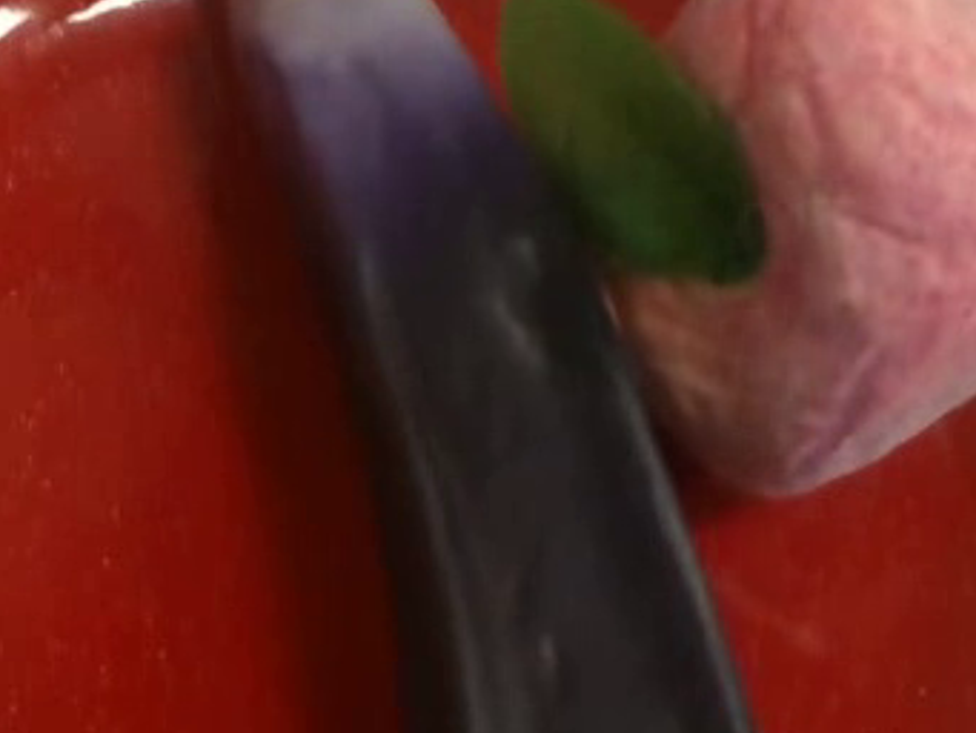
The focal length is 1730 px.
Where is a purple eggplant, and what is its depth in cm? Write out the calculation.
Pixel: (536, 614)
Edges: (382, 516), (658, 450)
Apparent size = √((658 − 382)² + (516 − 450)²) = 284 px
Physical size ≈ 3.6 cm
Distance from the camera = focal length × physical size ÷ apparent size = 1730 × 3.6 ÷ 284 = 21.9 cm
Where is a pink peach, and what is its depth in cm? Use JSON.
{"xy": [894, 181], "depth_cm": 20.8}
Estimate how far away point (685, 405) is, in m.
0.234
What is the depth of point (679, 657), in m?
0.210
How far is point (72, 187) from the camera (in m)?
0.255
